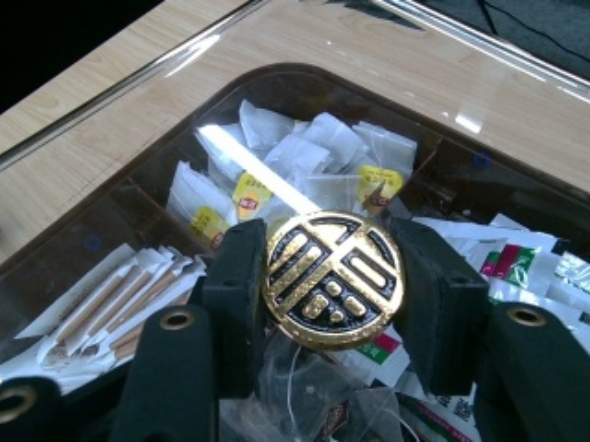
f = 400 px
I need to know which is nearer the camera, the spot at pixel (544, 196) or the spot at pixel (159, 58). That's the spot at pixel (544, 196).
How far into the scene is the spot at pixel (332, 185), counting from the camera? The camera is 21.0 cm from the spot at pixel (332, 185).
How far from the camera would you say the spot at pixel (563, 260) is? Roughly 18.6 cm.
